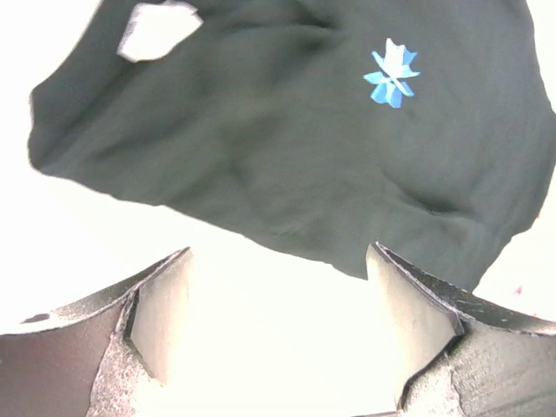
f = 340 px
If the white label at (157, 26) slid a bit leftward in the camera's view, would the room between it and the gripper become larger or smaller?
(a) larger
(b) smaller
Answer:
(a)
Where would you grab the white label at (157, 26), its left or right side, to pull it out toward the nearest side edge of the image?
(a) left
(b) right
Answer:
(a)
